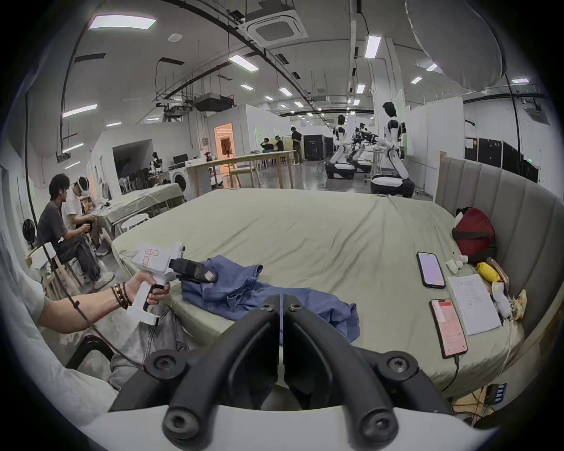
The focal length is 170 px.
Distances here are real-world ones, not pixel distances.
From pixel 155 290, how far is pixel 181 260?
111mm

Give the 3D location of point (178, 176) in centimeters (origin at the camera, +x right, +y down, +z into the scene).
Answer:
(-194.1, -92.9, 263.8)

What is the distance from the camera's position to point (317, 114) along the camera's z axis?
22.585 feet

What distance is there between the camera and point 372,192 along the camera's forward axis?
2410 millimetres

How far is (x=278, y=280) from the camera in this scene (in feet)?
1.422

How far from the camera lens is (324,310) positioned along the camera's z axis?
26.0 centimetres

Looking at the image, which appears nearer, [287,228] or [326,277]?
[326,277]

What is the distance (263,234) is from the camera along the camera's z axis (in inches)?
26.44

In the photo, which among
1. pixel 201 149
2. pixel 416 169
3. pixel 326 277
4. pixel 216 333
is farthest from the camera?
pixel 201 149

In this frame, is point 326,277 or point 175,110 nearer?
point 326,277

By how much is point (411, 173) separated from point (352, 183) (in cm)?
149.2

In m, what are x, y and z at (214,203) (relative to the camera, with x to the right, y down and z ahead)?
(-0.496, -0.161, 1.159)

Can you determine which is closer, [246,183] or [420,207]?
[420,207]

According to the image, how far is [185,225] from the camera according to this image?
2.779 feet

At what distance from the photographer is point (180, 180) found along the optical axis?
2678mm

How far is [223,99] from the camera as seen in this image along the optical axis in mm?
5417

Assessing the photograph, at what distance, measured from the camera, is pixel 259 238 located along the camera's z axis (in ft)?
2.107

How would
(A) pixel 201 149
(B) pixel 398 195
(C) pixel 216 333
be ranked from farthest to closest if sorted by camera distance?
(A) pixel 201 149 → (B) pixel 398 195 → (C) pixel 216 333

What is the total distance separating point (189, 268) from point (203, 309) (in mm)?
106

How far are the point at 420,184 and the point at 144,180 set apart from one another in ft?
29.032

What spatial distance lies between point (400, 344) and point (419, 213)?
0.790 meters

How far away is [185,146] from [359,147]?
7.368 m

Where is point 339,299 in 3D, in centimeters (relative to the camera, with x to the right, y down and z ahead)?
(13.8, 17.5, 35.9)
